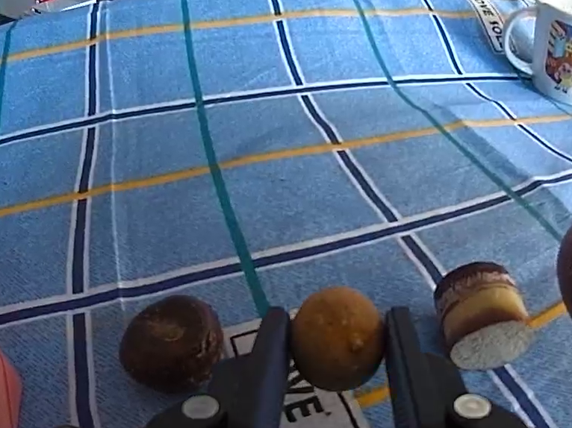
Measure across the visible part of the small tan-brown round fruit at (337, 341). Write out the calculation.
Actual size ≈ 2.7 cm
Edge pixels: (337, 286), (337, 391)
Size in the image = 391 − 286 = 105 px
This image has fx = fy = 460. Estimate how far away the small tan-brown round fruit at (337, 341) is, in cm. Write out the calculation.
Distance from the camera = focal length × actual size / size in the image = 460 × 2.7 / 105 = 11.8 cm
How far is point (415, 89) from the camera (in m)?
0.363
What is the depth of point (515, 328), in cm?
15.1
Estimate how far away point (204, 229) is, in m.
0.214
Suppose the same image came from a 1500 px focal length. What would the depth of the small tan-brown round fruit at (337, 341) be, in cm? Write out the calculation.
Distance from the camera = focal length × actual size / size in the image = 1500 × 2.7 / 105 = 38.6 cm
